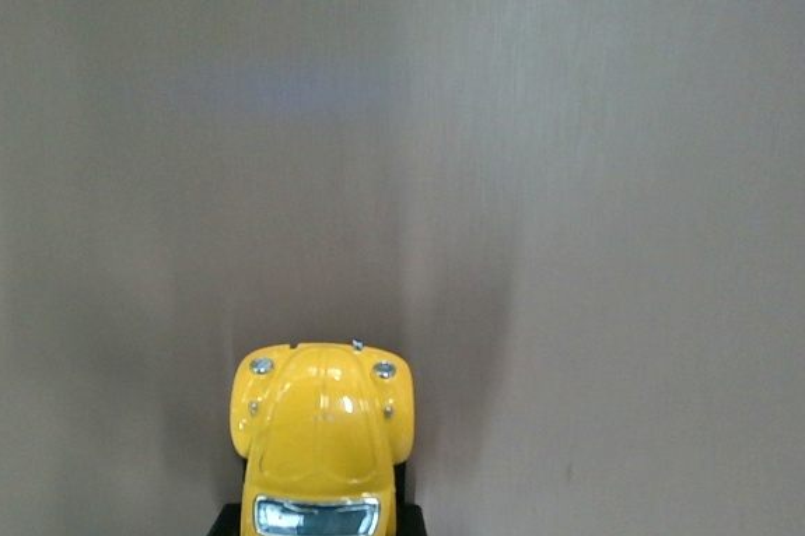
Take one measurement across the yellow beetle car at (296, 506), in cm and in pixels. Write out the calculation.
Actual size ≈ 3.6 cm
Opposite edges: (242, 506), (395, 506)
Size in pixels = 395 - 242 = 153 px
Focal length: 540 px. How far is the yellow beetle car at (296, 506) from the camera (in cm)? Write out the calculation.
Distance = focal length * actual size / size in pixels = 540 * 3.6 / 153 = 12.7 cm
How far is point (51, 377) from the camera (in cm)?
15.0
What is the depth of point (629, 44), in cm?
13.3
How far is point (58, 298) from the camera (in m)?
0.15
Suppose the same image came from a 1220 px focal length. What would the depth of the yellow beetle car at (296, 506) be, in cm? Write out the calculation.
Distance = focal length * actual size / size in pixels = 1220 * 3.6 / 153 = 28.7 cm
